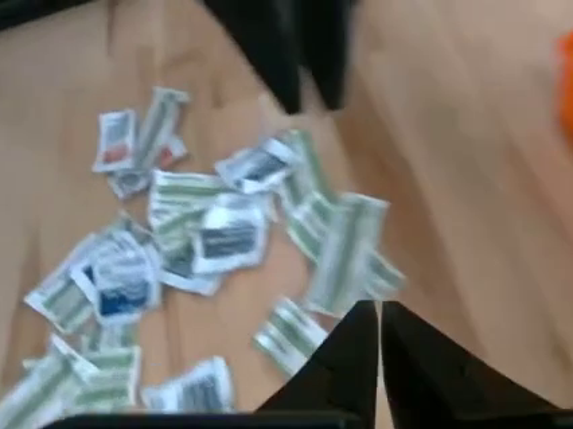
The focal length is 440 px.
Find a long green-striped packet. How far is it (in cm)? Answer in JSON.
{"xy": [289, 336], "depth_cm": 26.5}
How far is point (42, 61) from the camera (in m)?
0.397
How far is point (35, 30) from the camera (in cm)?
41.6
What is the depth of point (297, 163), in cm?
31.0
